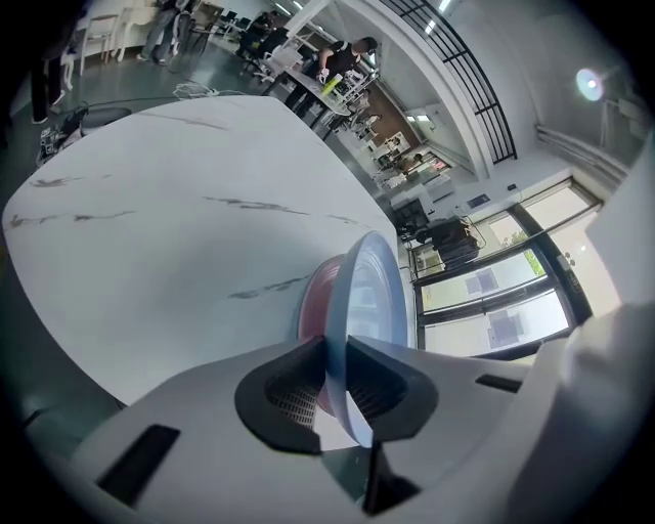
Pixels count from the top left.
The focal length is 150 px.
How far away does the spot at pixel (x=441, y=192) sit from the point where this was shot, in inches?
Roughly 127.5 in from the viewpoint.
How far away does the spot at pixel (x=316, y=247) sit from the point where this was shot, in inches?
Roughly 10.6 in from the viewpoint.
How far away does the spot at pixel (x=298, y=277) sit from the point where this was shot, in inches?
Roughly 8.7 in from the viewpoint.
How far away does the spot at pixel (x=300, y=193) sit from the point where this was shot, in inches?
Roughly 11.3 in from the viewpoint.
How far away does the spot at pixel (x=348, y=155) sit from the point where this was shot, in inches?
Roughly 124.1 in from the viewpoint.
